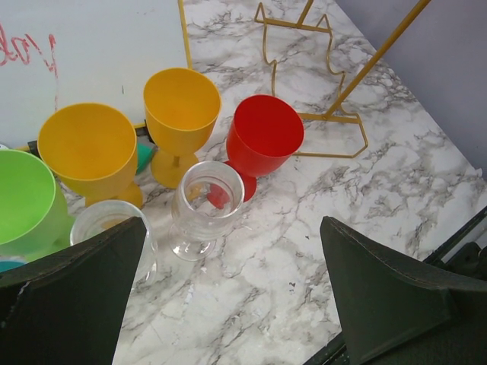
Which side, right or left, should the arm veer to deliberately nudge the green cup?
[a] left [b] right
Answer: [a]
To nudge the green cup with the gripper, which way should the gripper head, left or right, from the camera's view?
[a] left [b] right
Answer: [a]
